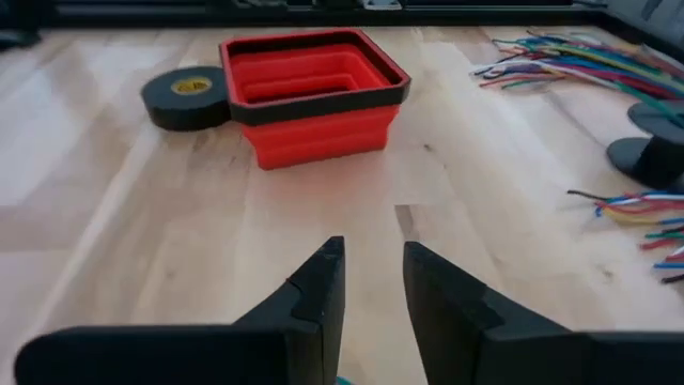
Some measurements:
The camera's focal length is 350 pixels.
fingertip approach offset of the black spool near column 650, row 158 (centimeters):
12.5
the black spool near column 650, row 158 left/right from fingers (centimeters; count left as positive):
-19.2
